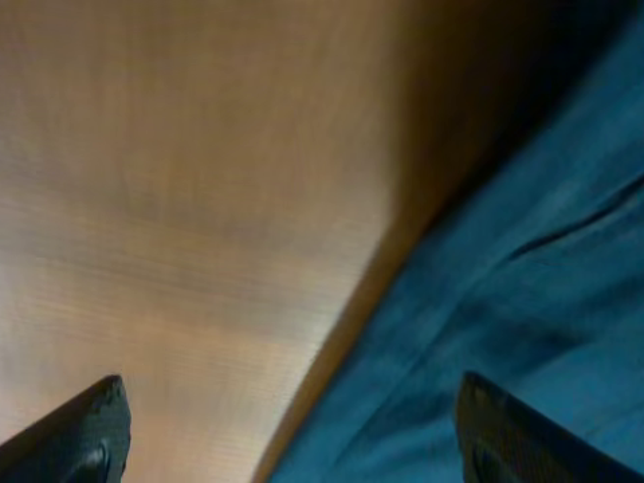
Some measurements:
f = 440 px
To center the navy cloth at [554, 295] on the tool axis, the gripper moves 4.1 inches right and 0.9 inches down.
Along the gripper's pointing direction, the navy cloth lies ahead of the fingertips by 3.0 inches.
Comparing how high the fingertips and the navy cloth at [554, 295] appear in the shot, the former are lower.
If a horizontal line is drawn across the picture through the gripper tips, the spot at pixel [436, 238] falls above it.
